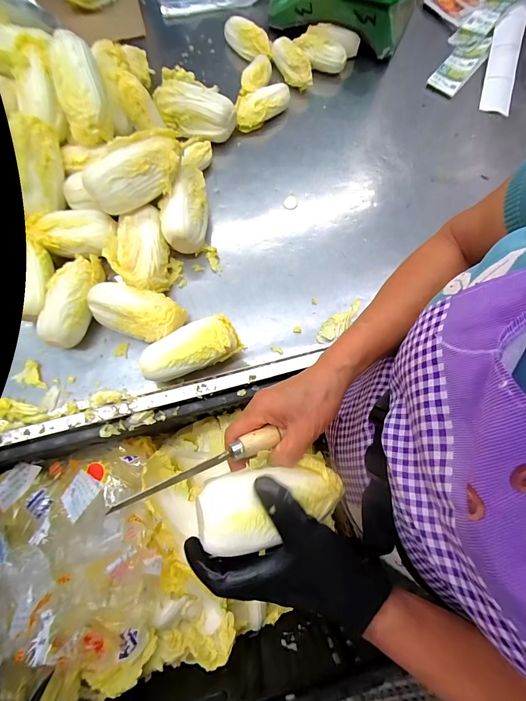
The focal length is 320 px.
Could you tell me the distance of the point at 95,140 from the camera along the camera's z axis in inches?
20.75

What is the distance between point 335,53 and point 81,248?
2.108ft

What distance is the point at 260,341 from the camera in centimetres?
50.7

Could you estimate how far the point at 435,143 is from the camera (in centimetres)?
63.0

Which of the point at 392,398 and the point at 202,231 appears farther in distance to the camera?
the point at 202,231

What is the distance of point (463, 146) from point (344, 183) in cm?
25.6

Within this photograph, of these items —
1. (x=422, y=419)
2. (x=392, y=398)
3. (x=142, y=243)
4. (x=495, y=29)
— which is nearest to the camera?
(x=422, y=419)

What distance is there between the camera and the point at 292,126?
66.1 centimetres

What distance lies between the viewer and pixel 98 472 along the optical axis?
1.483 feet

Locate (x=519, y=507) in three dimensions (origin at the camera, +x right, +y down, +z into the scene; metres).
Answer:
(0.119, 0.073, 0.147)

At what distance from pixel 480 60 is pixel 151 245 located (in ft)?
2.581

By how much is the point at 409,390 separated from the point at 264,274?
36.1 centimetres

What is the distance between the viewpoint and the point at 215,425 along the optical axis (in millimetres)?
563

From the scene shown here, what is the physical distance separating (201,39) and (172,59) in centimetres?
11.8

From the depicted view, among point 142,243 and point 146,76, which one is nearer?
point 142,243

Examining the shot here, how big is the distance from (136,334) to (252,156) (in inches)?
16.95

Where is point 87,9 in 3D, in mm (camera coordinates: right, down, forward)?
(-405, -785, 728)

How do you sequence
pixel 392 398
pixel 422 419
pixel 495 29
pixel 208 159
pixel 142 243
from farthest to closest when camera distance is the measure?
1. pixel 495 29
2. pixel 208 159
3. pixel 142 243
4. pixel 392 398
5. pixel 422 419

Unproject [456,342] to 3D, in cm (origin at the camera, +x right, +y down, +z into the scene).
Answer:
(12.2, -0.5, 20.0)

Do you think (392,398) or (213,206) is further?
(213,206)

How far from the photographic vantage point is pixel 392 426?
267 mm

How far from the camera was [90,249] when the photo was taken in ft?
1.606

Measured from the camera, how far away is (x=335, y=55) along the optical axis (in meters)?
0.649
